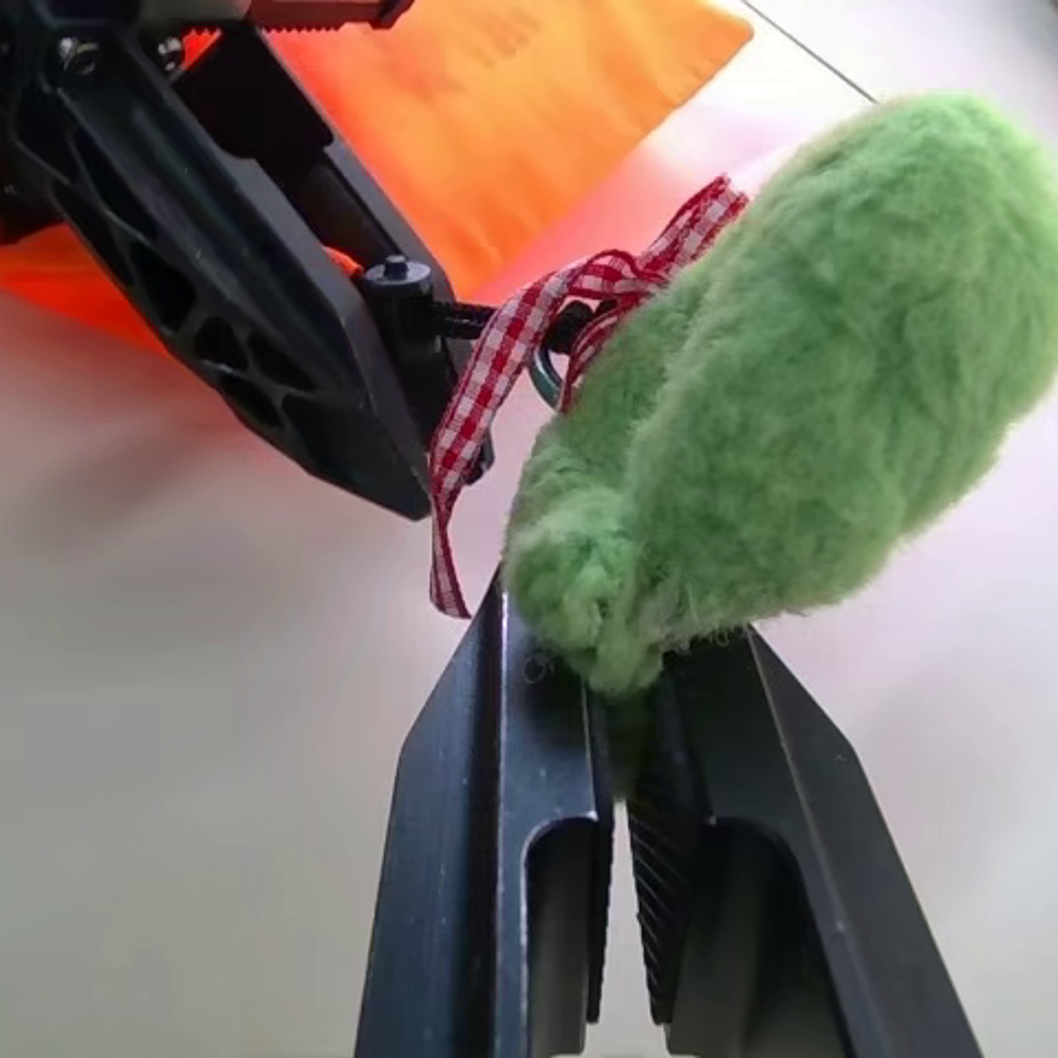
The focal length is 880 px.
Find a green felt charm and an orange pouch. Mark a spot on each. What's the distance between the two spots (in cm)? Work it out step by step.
Green felt charm: at (827, 375), depth ≈ 5.8 cm
Orange pouch: at (488, 111), depth ≈ 20.4 cm
Gap across the image ≈ 9.1 cm
Depth gap = 20.4 − 5.8 = 14.6 cm
Straight-line distance = √(gap across the image² + depth gap²) = √(9.1² + 14.6²) = 17.2 cm
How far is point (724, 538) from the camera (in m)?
0.061
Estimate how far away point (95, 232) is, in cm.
11.8
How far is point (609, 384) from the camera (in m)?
0.090
